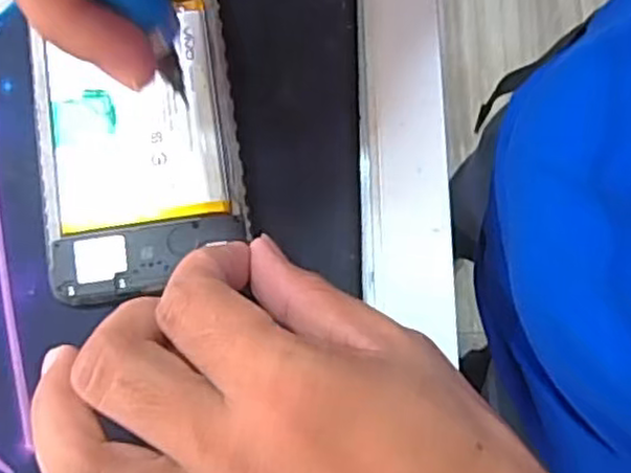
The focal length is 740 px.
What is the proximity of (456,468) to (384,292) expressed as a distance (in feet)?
0.294

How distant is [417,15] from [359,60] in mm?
29

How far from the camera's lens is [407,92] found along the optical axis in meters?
0.281

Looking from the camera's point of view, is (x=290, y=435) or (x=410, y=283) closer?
(x=290, y=435)

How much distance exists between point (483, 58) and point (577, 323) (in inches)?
46.18

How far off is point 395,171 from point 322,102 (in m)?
0.038

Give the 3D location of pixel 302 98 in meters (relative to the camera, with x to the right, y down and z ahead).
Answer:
(-0.005, -0.051, 0.277)

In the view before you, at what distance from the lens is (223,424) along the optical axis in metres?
0.181

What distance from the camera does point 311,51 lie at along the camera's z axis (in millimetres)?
278

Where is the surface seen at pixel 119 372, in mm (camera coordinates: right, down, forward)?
(-50, 35, 187)

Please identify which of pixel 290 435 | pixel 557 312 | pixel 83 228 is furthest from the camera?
pixel 557 312

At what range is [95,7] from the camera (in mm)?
182

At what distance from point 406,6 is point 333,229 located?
9.2cm

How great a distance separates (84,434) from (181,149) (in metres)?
0.112

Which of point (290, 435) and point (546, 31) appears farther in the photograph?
point (546, 31)

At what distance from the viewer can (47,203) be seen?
260 mm

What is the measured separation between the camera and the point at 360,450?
6.99 inches

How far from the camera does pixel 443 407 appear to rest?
19.0 centimetres

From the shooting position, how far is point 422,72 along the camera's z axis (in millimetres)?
283

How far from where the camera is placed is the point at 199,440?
0.182 m

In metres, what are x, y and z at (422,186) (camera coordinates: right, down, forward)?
(0.039, -0.018, 0.271)

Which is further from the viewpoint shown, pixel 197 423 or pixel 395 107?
pixel 395 107

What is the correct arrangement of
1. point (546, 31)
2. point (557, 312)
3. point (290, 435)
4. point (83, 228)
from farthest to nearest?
point (546, 31), point (557, 312), point (83, 228), point (290, 435)
